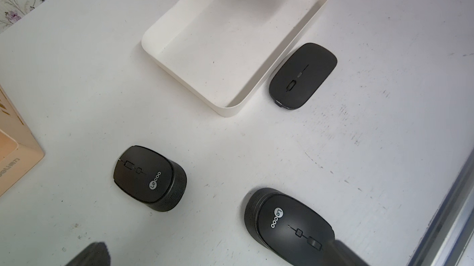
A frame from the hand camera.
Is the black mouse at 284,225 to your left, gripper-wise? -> no
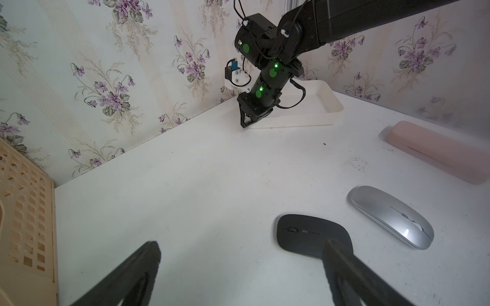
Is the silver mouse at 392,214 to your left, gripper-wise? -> no
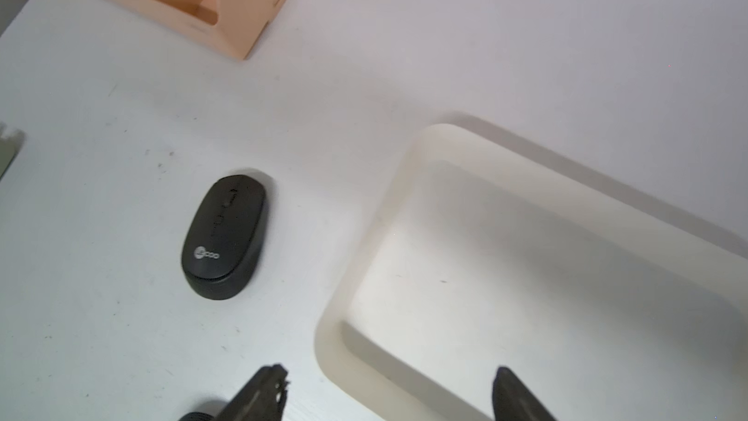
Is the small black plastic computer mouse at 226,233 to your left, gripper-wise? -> yes
